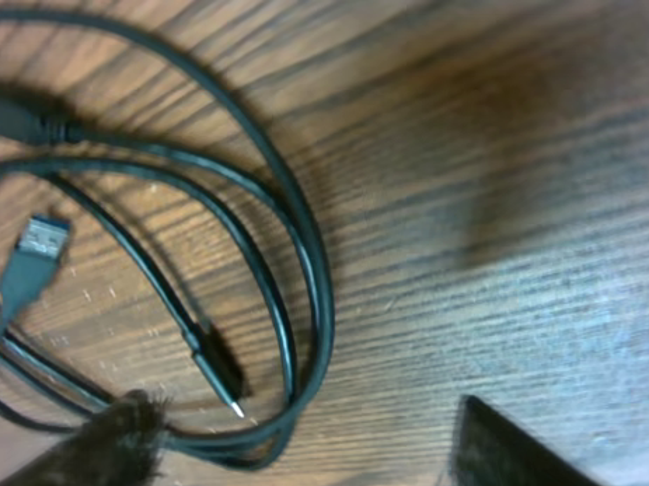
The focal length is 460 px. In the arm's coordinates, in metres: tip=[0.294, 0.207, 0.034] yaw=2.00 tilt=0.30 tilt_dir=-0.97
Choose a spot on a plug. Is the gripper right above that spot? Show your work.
Plug: pixel (23, 114)
Going straight down, the gripper lands at: (356, 306)
Error right in the image ≈ -0.091 m
Error up in the image ≈ 0.051 m
Image right, in the arm's axes = (cos(yaw), sin(yaw)) = (cos(2.00), sin(2.00)) = (-0.416, 0.909)
Image up, in the arm's axes = (-sin(yaw), cos(yaw)) = (-0.909, -0.416)
Move = error right × image right + error up × image up = -0.091 × (-0.416, 0.909) + 0.051 × (-0.909, -0.416) = (-0.009, -0.104) m
Target = tip + move = (0.294, 0.207) + (-0.009, -0.104) = (0.285, 0.103) m
Distance to move = √((-0.009)² + (-0.104)²) = 0.104 m
Lined up (within 0.02 m)? 0.104 ≥ 0.02, so no
